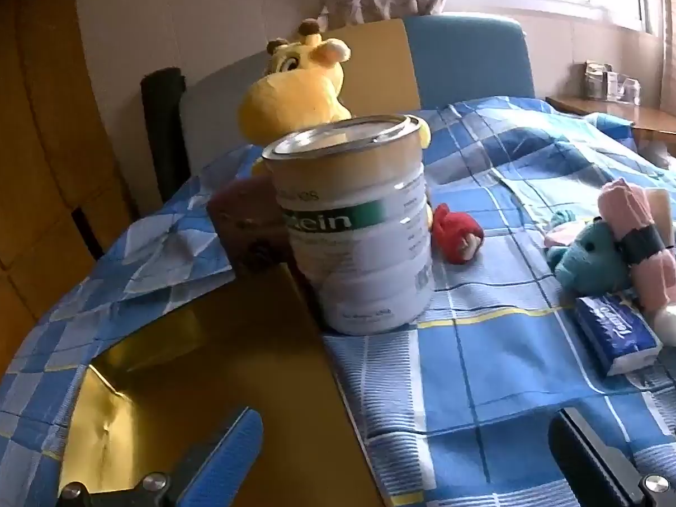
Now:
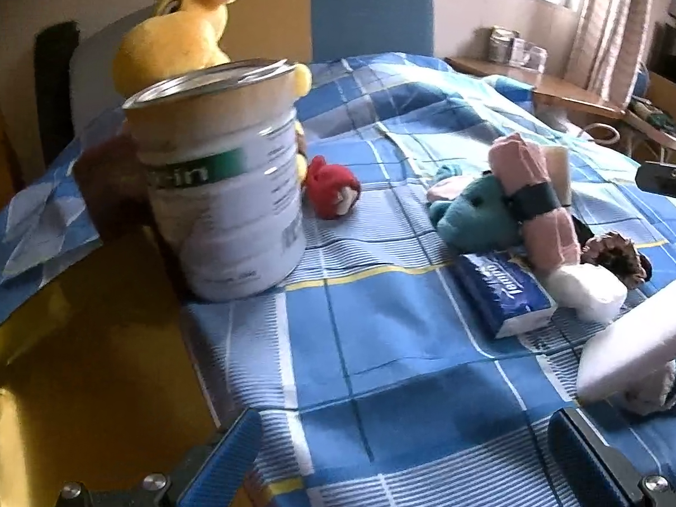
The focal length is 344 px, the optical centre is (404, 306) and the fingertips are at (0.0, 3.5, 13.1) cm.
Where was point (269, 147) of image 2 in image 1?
[404, 199]
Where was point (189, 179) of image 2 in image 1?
[333, 225]
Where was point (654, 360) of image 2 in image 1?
out of view
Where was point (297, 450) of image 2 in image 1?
[423, 467]
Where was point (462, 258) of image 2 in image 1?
[578, 301]
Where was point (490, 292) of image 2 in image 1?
[603, 333]
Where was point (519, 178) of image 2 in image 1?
[627, 222]
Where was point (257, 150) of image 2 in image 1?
[394, 202]
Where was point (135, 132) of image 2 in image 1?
[275, 180]
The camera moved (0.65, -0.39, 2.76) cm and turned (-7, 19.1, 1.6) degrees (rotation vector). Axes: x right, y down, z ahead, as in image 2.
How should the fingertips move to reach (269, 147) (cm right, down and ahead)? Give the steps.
Same point in image 1: (404, 199)
Lens distortion: too large to triangulate
Depth ≈ 19.2 cm
Right of the camera ≈ -8.7 cm
Down from the camera ≈ -10.2 cm
From the fingertips = (right, down, depth) - fingertips = (-8.7, -10.2, 19.2) - (0.0, 3.5, 13.1) = (-8.7, -13.7, 6.1) cm
Between the fingers? no
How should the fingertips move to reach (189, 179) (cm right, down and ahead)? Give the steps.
Same point in image 1: (333, 225)
Lens distortion: too large to triangulate
Depth ≈ 17.0 cm
Right of the camera ≈ -13.2 cm
Down from the camera ≈ -7.8 cm
From the fingertips = (right, down, depth) - fingertips = (-13.2, -7.8, 17.0) - (0.0, 3.5, 13.1) = (-13.2, -11.3, 3.9) cm
Between the fingers? no
